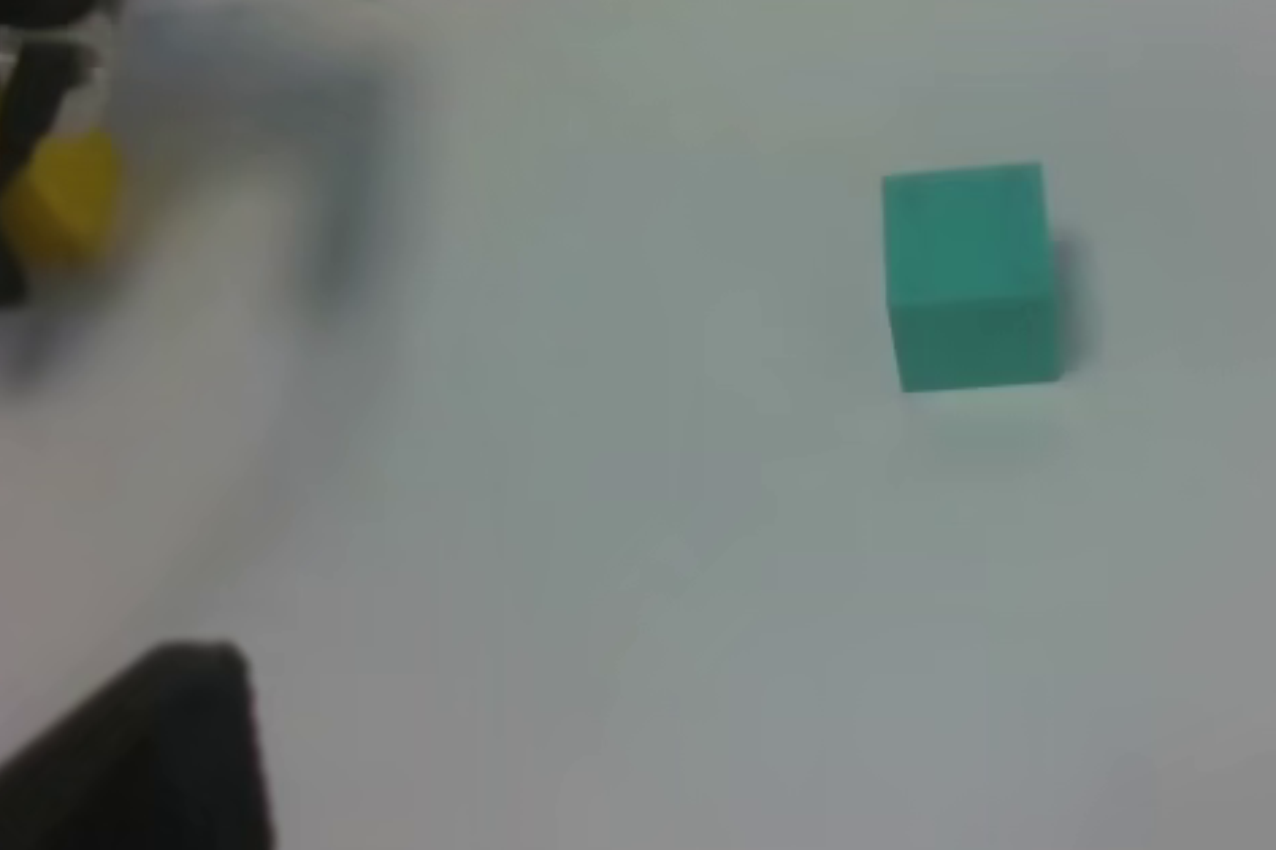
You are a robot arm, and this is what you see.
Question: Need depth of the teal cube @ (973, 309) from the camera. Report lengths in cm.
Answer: Its depth is about 39.1 cm.

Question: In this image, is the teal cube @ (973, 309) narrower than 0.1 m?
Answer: yes

